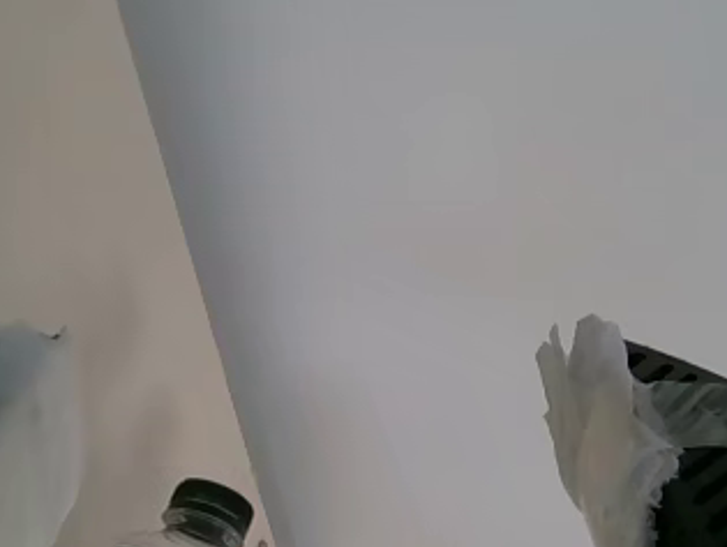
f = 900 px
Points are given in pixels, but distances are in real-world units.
how far the point at (5, 266) from the point at (384, 400) About 28.8 centimetres, straight-line.
Say the depth of the point at (405, 257). I'd estimate 52.1 centimetres.
How far off is the point at (77, 218) from whoever took this picture? About 42.3 centimetres from the camera.
Seen from the camera, which is farther off, the point at (377, 144) or the point at (5, 266)? The more distant is the point at (377, 144).
